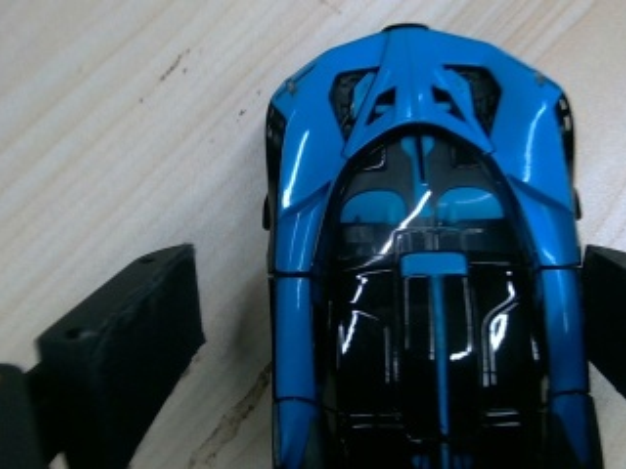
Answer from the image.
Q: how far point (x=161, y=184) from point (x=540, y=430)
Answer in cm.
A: 10.9
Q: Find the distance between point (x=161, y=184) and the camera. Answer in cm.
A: 12.3
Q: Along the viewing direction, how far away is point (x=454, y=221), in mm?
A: 78
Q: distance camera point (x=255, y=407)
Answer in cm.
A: 10.9
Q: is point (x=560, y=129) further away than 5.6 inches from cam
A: No.
